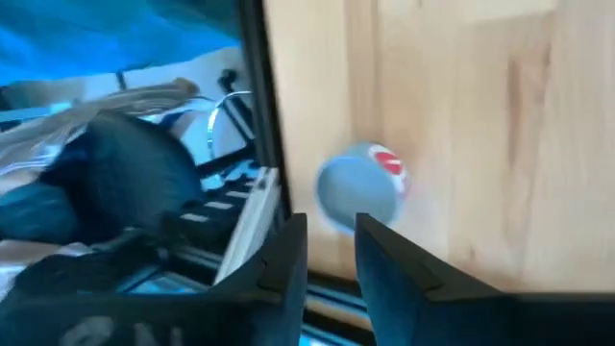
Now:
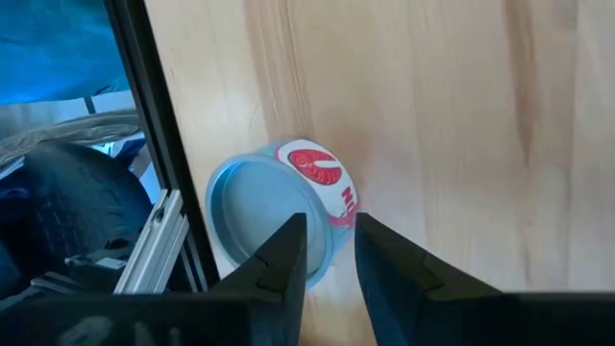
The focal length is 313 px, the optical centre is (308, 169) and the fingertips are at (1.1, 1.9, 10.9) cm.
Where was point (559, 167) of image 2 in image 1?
[528, 175]
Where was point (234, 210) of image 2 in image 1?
[332, 184]
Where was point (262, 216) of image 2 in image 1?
[351, 190]
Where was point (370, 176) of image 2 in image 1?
[419, 169]
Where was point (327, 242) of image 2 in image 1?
[395, 206]
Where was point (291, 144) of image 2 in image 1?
[374, 148]
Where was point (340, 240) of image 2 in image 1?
[401, 206]
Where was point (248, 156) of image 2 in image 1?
[349, 155]
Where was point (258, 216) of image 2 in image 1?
[348, 189]
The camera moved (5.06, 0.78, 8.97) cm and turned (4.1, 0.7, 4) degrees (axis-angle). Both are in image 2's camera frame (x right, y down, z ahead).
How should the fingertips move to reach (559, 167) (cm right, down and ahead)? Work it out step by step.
In image 1: (528, 175)
Lens distortion: small
Corrected for the turn = (528, 175) rotated by (-4.1, -0.7, -4) degrees = (523, 182)
Parallax in x = 523 − 559 = -36 px
Pixels from centre = 523 − 308 = 215 px
Depth = (focal length × move right − pixels from centre × move ahead) / parallax = (313 × 5.06 − 215 × 8.97) / (-36) = (1583.78 − 1928.55) / (-36) = -344.77 / (-36) = 9.6 cm
Right of the camera = (x − centre x) × depth / focal length = (559 − 308) × 9.6 / 313 = 7.7 cm
Down from the camera = (y − centre y) × depth / focal length = (167 − 169) × 9.6 / 313 = -0.1 cm
Offset = (right, down, depth) − fingertips = (7.7, -0.1, 9.6) − (1.1, 1.9, 10.9) = (6.6, -2.0, -1.3) cm
If I closed now, would that point be between the fingertips? no
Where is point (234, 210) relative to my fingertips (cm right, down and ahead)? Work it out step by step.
In image 1: (332, 184)
Lens distortion: small
Corrected for the turn = (332, 184) rotated by (-4.1, -0.7, -4) degrees = (330, 205)
Parallax in x = 330 − 234 = 96 px
Pixels from centre = 330 − 308 = 22 px
Depth = (focal length × move right − pixels from centre × move ahead) / parallax = (313 × 5.06 − 22 × 8.97) / 96 = (1583.78 − 197.34) / 96 = 1386.44 / 96 = 14.4 cm
Right of the camera = (x − centre x) × depth / focal length = (234 − 308) × 14.4 / 313 = -3.4 cm
Down from the camera = (y − centre y) × depth / focal length = (210 − 169) × 14.4 / 313 = 1.9 cm
Offset = (right, down, depth) − fingertips = (-3.4, 1.9, 14.4) − (1.1, 1.9, 10.9) = (-4.5, 0.0, 3.5) cm
If I closed now, would that point be between the fingertips? no
